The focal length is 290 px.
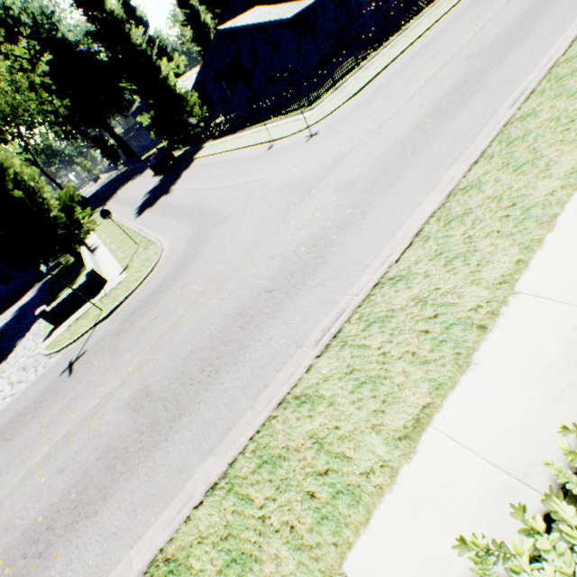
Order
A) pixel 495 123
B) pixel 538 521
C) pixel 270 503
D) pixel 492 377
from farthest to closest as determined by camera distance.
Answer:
pixel 495 123 → pixel 270 503 → pixel 492 377 → pixel 538 521

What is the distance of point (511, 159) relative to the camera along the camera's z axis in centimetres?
589

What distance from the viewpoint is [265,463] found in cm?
408

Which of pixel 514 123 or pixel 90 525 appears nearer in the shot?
pixel 90 525

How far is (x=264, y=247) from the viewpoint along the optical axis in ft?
28.3

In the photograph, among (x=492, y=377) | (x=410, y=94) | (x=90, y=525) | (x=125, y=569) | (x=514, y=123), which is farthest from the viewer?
(x=410, y=94)

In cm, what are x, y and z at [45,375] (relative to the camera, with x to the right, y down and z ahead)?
(-840, 301, 998)

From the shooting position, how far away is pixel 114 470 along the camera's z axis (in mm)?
5527

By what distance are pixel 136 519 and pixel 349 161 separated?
417 inches

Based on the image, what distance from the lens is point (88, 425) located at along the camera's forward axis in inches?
270

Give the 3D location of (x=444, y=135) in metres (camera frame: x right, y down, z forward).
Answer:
(4.33, -4.26, 8.04)

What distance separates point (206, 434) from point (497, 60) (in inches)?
551

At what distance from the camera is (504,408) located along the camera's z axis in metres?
3.21

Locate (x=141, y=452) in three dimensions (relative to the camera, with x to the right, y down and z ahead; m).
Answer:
(-2.79, 3.12, 5.50)

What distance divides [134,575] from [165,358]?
406 centimetres

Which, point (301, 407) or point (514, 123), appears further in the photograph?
point (514, 123)

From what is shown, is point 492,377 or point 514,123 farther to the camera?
point 514,123

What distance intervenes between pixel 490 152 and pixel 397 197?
208 centimetres

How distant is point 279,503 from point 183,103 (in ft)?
114

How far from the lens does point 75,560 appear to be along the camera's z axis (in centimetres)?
462

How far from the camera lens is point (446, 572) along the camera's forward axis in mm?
2611

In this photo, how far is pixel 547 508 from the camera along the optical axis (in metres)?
2.58

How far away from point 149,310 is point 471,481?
9.31m
